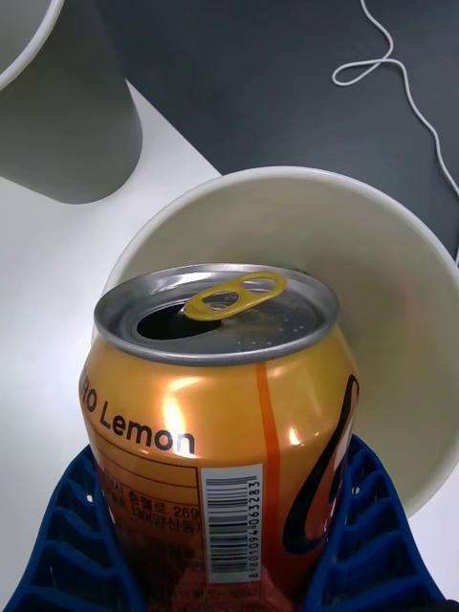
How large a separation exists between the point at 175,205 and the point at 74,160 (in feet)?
0.517

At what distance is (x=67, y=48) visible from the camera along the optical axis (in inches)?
9.33

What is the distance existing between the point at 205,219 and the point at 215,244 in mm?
40

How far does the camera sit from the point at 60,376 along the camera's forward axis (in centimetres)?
45.2

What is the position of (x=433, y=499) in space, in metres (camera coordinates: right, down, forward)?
(0.235, 0.216, 0.419)

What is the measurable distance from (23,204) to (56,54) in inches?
11.14

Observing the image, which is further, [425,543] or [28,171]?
[425,543]

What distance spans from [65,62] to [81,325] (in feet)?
0.944

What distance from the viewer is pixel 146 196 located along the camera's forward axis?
460 mm

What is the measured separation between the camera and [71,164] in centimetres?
34.2

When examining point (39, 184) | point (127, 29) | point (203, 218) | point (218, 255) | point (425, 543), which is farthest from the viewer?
point (127, 29)

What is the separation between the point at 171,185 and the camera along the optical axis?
1.507 feet

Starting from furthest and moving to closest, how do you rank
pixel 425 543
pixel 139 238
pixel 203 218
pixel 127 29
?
pixel 127 29
pixel 425 543
pixel 203 218
pixel 139 238

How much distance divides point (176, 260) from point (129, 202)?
217mm

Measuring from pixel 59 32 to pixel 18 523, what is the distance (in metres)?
0.495

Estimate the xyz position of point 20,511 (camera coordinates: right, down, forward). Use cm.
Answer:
(-24.4, 24.0, 44.1)

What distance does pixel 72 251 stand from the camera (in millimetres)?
461

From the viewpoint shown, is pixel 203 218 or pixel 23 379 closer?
pixel 203 218

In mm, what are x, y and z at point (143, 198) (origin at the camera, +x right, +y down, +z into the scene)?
(-100, -136, 460)

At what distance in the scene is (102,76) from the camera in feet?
0.955

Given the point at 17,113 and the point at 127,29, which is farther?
the point at 127,29

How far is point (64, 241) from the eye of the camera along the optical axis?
1.518ft

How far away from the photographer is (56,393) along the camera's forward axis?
451 millimetres
